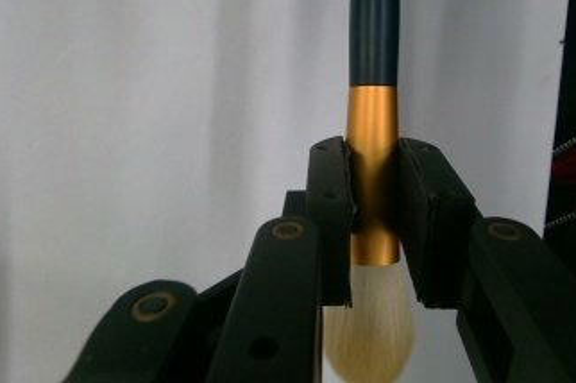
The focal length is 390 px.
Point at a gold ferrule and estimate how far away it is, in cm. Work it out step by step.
Pixel: (372, 113)
Edges: (372, 86), (372, 263)
Apparent span = 263 - 86 = 177 px
Actual span ≈ 3.9 cm
Depth = focal length · actual span / apparent span = 390 · 3.9 / 177 = 8.6 cm
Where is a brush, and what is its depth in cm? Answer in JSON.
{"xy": [367, 326], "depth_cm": 8.9}
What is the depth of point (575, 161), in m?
0.221
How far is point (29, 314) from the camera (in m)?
0.198
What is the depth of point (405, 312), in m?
0.091
